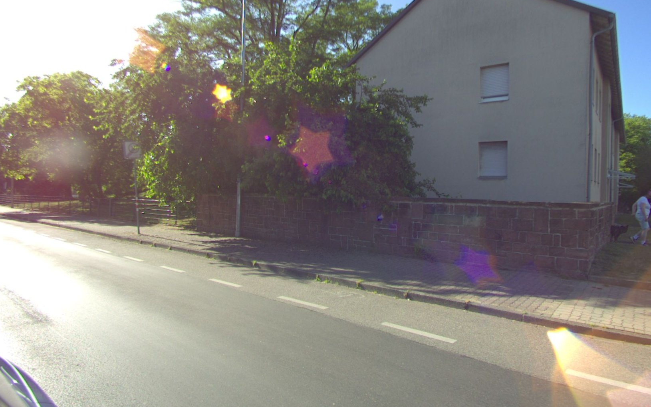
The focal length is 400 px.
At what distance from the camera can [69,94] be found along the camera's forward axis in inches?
1211

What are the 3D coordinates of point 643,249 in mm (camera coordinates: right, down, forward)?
(7759, 1101, 9456)

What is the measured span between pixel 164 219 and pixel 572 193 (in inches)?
688

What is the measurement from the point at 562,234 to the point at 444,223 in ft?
7.53

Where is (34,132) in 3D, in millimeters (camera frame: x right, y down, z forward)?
(-22630, -5395, 31885)

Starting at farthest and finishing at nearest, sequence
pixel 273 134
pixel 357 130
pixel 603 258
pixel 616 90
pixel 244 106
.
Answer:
pixel 616 90 > pixel 244 106 > pixel 273 134 > pixel 357 130 > pixel 603 258

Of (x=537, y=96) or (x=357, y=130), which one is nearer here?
(x=357, y=130)

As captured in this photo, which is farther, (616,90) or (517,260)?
(616,90)

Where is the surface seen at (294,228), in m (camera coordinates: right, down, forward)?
(-0.90, 0.72, 11.90)

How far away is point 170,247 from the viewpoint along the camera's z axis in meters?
11.9

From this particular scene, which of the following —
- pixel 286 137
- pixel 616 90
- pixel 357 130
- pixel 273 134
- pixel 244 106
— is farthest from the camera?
pixel 616 90

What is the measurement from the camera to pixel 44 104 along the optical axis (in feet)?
94.9

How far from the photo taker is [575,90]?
12.7 m

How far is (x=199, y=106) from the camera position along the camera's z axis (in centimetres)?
1362

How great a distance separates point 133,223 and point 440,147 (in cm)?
1489

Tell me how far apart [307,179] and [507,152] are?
8.33 meters

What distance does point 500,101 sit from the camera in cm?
1415

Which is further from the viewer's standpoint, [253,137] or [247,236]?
[247,236]

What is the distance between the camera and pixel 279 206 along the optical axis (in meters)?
12.3

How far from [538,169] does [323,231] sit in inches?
315

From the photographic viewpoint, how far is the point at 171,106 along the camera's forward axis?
44.8 ft

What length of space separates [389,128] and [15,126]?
3463 centimetres

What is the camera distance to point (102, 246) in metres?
12.7
